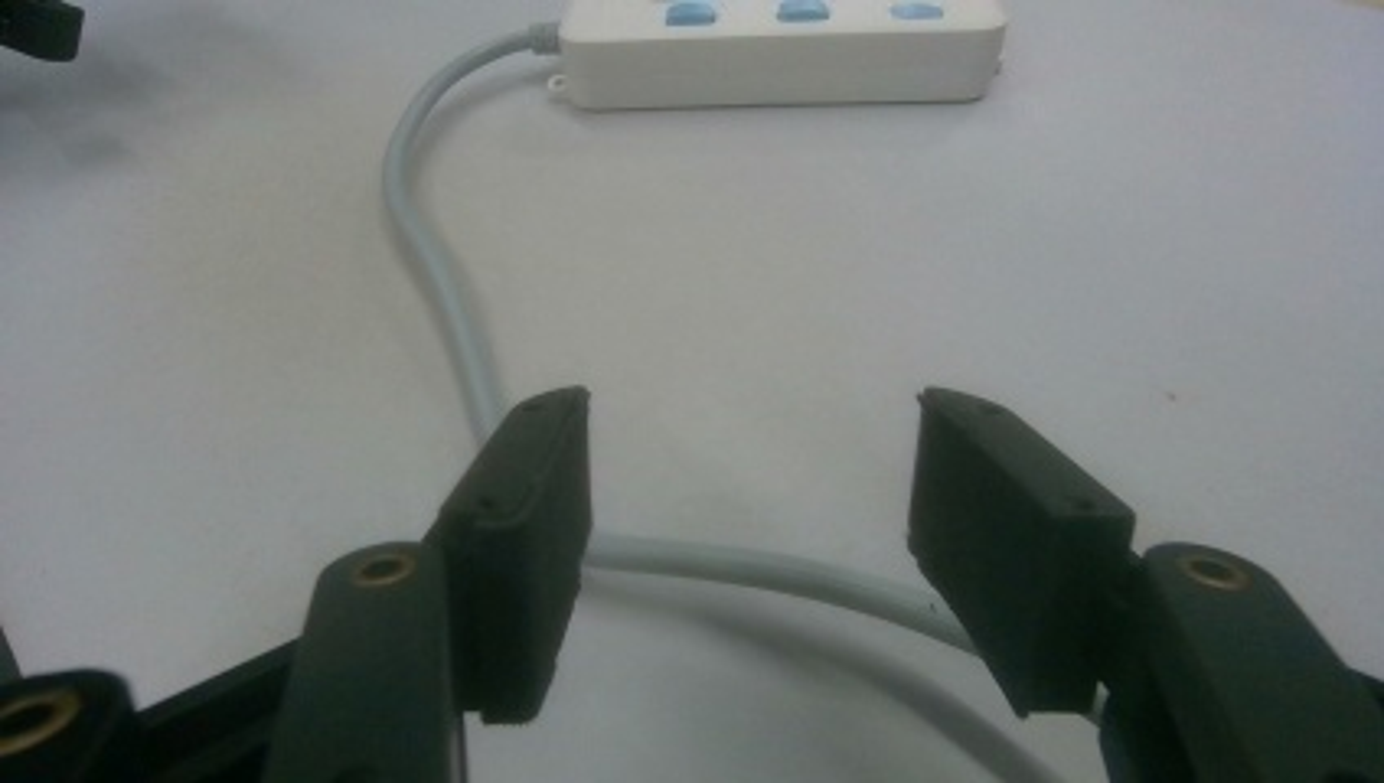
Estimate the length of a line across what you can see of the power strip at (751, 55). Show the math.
Physical span ≈ 16.2 cm
Edges: (563, 55), (1000, 55)
Apparent span = 1000 − 563 = 437 px
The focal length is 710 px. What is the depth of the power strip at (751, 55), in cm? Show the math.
Depth = focal length × physical span ÷ apparent span = 710 × 16.2 ÷ 437 = 26.3 cm
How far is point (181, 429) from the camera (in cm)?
18.6
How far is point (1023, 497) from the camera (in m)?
0.074
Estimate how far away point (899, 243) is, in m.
0.222
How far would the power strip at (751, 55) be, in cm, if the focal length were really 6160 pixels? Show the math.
Depth = focal length × physical span ÷ apparent span = 6160 × 16.2 ÷ 437 = 228.4 cm
